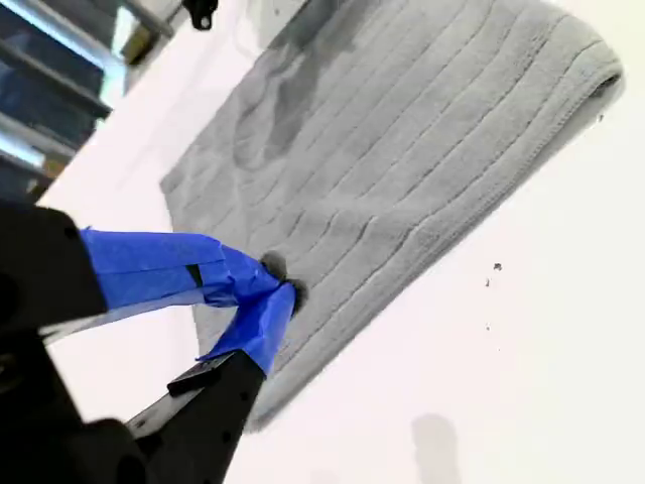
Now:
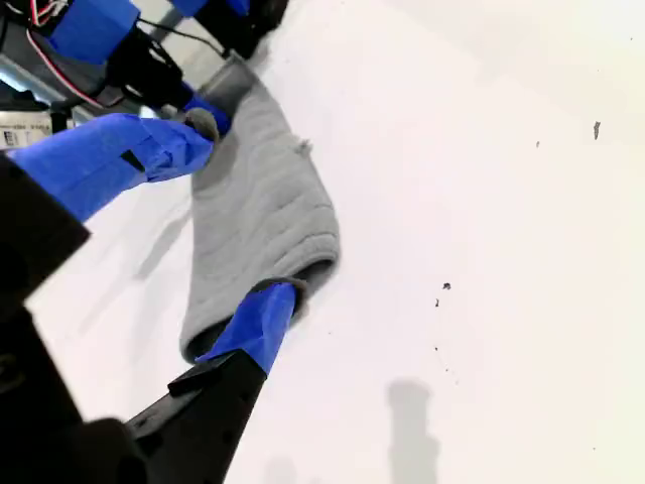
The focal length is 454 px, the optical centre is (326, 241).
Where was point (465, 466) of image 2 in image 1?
[504, 416]
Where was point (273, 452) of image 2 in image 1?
[312, 396]
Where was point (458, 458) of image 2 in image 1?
[497, 408]
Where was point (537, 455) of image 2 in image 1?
[575, 408]
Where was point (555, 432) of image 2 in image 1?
[593, 388]
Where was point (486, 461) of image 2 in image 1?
[525, 412]
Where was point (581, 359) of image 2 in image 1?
[620, 320]
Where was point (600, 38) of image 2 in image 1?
out of view
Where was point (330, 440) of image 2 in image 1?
[368, 388]
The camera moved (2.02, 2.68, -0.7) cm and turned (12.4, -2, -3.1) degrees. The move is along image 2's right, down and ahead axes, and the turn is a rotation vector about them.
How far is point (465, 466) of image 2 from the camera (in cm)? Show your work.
In image 1: (504, 416)
Lens distortion: small
Corrected for the turn = (504, 416) rotated by (-12.4, 2, 3.1) degrees = (532, 557)
Parallax in y = 557 − 466 = 91 px
Pixels from centre = 557 − 241 = 316 px
Depth = (focal length × move down − pixels from centre × move ahead) / parallax = (454 × 2.68 − 316 × (-0.7)) / 91 = (1216.72 − (-221.2)) / 91 = 1437.92 / 91 = 15.8 cm
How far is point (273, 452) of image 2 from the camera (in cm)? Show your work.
In image 1: (312, 396)
Lens distortion: small
Corrected for the turn = (312, 396) rotated by (-12.4, 2, 3.1) degrees = (315, 516)
Parallax in y = 516 − 452 = 64 px
Pixels from centre = 516 − 241 = 275 px
Depth = (focal length × move down − pixels from centre × move ahead) / parallax = (454 × 2.68 − 275 × (-0.7)) / 64 = (1216.72 − (-192.5)) / 64 = 1409.22 / 64 = 22.0 cm
